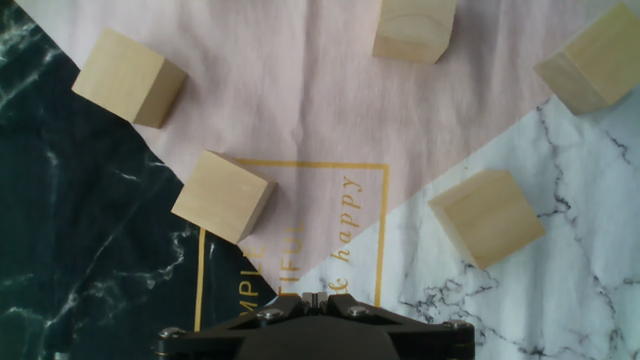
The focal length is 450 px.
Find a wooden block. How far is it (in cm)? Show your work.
Pixel: (487, 218)
Edges: (466, 180), (508, 254)
Size in pixels = √((508 - 466)² + (254 - 180)²) = 85 px
Physical size ≈ 7.0 cm
Distance = focal length × physical size / size in pixels = 450 × 7.0 / 85 = 37.1 cm
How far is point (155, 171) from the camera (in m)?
0.43
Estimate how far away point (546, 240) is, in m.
0.42
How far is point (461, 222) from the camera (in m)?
0.36
